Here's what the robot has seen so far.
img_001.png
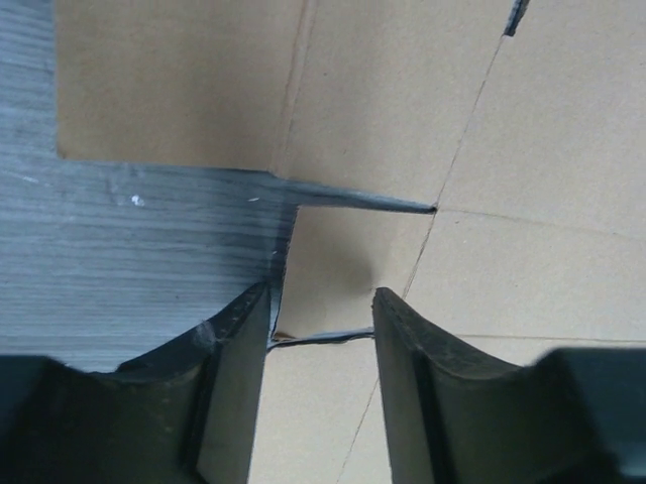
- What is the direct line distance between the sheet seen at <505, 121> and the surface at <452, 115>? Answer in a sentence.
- The actual distance between the sheet seen at <505, 121> and the surface at <452, 115> is close to 22 mm.
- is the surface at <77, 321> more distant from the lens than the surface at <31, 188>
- Yep.
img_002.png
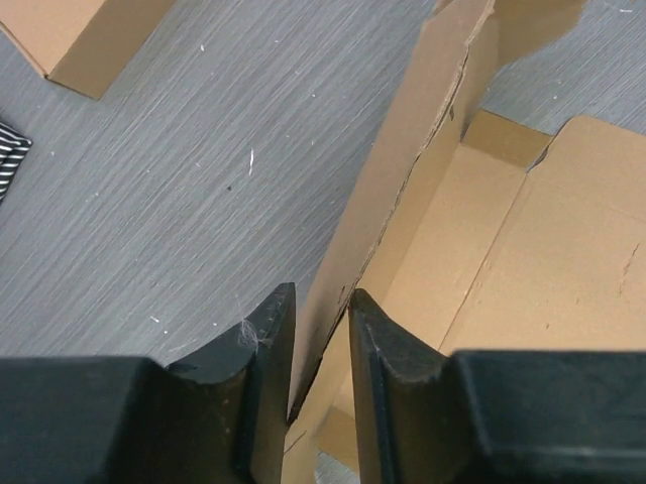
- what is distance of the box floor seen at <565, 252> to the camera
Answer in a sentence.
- The distance from the camera to the box floor seen at <565, 252> is 309 mm.
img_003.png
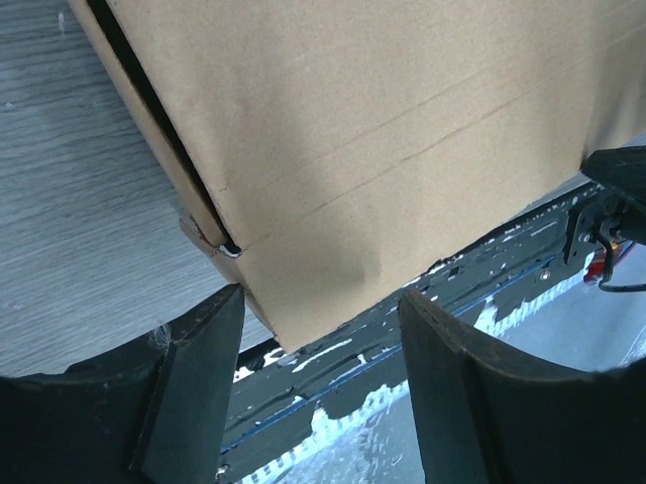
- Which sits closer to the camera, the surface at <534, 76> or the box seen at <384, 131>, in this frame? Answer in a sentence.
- Looking at the surface at <534, 76> and the box seen at <384, 131>, the camera sits closer to the box seen at <384, 131>.
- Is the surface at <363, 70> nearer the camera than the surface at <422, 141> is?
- Yep.
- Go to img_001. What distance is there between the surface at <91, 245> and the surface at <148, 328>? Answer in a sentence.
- The real-world distance between the surface at <91, 245> and the surface at <148, 328> is approximately 38 mm.
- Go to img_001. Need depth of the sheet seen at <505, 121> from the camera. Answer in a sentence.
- The distance between the lens and the sheet seen at <505, 121> is 143 mm.
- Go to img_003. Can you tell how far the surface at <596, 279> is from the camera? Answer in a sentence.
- The image puts the surface at <596, 279> at a depth of 483 mm.
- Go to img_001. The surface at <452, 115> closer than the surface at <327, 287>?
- Yep.
